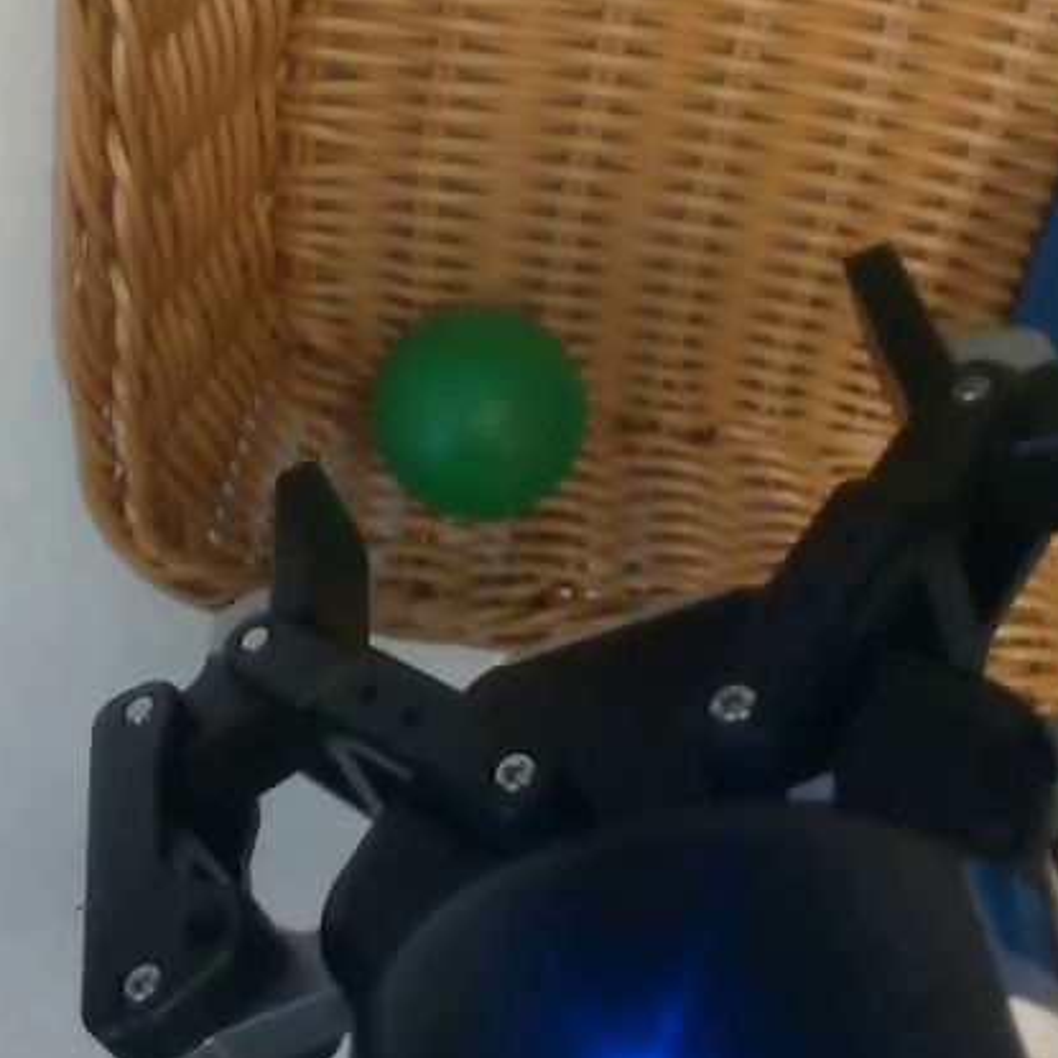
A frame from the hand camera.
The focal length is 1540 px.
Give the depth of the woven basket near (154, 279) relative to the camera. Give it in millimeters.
277
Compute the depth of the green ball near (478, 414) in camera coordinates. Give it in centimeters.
30.7
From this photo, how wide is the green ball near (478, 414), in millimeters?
45
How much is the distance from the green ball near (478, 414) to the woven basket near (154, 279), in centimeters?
6.9
